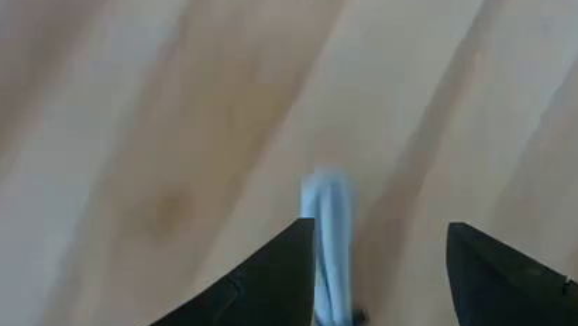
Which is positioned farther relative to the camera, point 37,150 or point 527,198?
point 527,198

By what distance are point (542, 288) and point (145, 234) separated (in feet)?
0.432

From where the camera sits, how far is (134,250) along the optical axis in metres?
0.165

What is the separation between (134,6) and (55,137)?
0.049 meters

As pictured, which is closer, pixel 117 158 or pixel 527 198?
pixel 117 158

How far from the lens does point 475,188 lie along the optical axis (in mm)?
183

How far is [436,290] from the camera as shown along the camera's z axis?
0.190 metres

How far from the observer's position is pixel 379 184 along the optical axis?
17.6 centimetres

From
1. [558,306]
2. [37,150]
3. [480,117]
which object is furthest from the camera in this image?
[480,117]

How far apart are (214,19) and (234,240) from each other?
0.255 feet

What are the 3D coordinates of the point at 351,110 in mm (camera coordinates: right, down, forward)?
(24, -19, 168)

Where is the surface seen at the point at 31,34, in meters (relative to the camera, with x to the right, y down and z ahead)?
(-0.077, -0.039, 0.147)

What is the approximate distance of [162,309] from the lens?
0.561ft

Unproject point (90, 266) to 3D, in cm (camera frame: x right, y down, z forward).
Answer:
(-6.7, 3.5, 16.4)

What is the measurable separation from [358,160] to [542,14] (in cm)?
9.5

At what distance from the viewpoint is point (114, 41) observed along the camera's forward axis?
5.94 inches

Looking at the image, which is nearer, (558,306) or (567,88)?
(558,306)

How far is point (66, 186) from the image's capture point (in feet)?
0.516

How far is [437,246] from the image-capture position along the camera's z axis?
186 mm

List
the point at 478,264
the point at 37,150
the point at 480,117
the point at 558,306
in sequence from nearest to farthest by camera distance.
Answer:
the point at 558,306
the point at 478,264
the point at 37,150
the point at 480,117

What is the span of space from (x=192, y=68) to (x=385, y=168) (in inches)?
3.12

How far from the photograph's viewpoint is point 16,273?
0.525 ft
